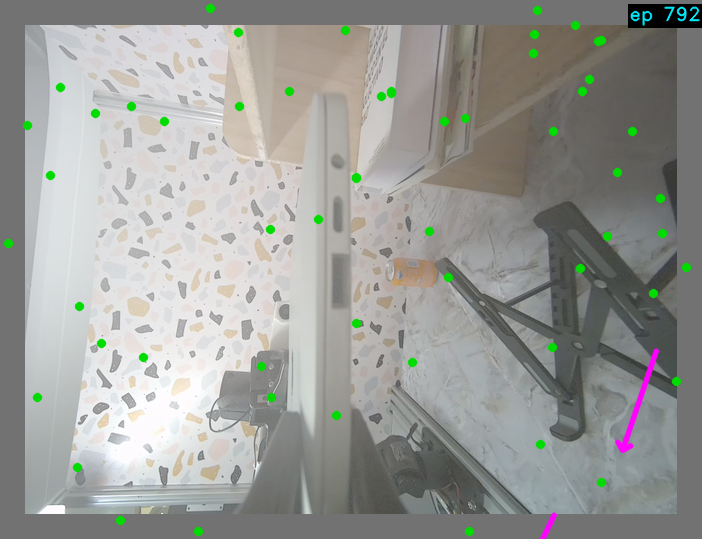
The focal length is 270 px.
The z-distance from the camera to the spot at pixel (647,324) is 237 millimetres.
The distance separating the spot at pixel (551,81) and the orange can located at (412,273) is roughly 508 millimetres.
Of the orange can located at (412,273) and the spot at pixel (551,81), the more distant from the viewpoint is the orange can located at (412,273).
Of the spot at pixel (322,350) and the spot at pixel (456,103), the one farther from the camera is the spot at pixel (456,103).
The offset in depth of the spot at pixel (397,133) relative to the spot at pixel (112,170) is -461 millimetres.
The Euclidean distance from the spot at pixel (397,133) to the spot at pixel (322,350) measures 251 millimetres.
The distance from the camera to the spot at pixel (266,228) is 835 millimetres.
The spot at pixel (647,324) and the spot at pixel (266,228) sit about 793 millimetres from each other.
